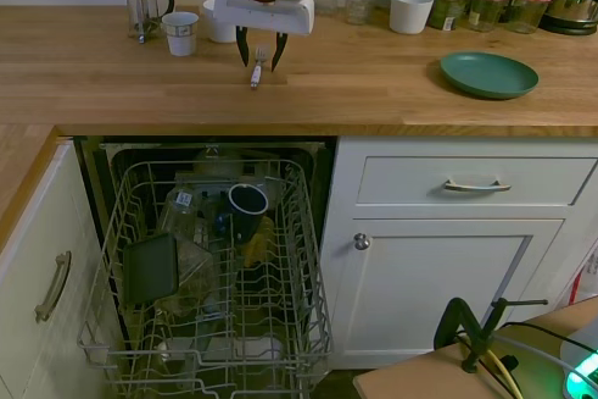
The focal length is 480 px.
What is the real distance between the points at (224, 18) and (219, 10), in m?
0.019
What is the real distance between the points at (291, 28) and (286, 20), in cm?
1.9
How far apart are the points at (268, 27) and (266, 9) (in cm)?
3.7
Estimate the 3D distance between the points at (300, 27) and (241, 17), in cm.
11.8
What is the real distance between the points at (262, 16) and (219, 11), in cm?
8.8
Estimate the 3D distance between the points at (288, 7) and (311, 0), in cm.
4.5
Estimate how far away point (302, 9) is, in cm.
89.1
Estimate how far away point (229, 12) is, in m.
0.954
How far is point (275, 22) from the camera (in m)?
0.936
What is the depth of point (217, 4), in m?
0.949
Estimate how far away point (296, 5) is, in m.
0.889
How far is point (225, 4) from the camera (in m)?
0.944
